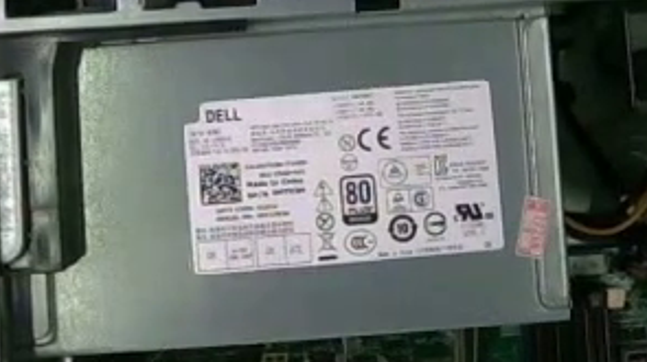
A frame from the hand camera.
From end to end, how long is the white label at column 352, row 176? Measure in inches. approx. 3.0 in
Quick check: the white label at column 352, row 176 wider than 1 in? yes
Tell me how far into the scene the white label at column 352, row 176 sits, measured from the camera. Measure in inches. approx. 8.5 in
